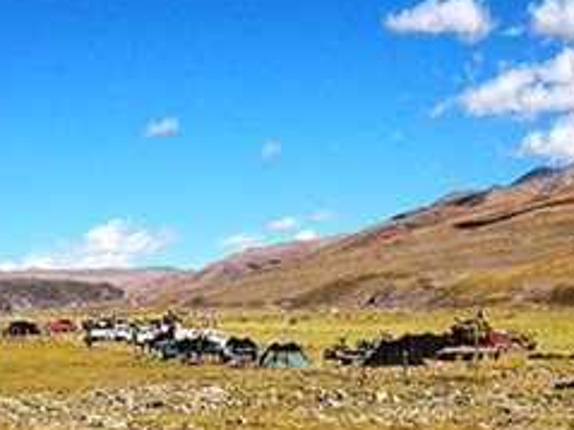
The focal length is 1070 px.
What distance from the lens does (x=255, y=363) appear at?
70.9 m

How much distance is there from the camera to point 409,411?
141 feet

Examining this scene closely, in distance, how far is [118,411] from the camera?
141 feet

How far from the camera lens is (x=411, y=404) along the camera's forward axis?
150 feet

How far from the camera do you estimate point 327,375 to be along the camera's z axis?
2381 inches

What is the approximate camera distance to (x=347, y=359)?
232 feet

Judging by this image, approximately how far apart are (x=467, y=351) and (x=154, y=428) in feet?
126

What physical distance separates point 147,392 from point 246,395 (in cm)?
514

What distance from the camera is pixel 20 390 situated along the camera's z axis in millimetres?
54271

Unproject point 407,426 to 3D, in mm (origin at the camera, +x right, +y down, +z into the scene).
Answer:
(4340, 7715, 38514)

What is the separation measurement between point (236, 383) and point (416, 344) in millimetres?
18647

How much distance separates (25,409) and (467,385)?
22214mm

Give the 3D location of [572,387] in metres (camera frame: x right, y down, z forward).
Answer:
(13.61, 8.32, 50.96)

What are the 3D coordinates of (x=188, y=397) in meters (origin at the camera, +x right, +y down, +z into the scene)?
(-4.57, 8.49, 48.80)

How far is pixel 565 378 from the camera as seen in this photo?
5598 centimetres

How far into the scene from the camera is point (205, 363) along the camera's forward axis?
71889 millimetres
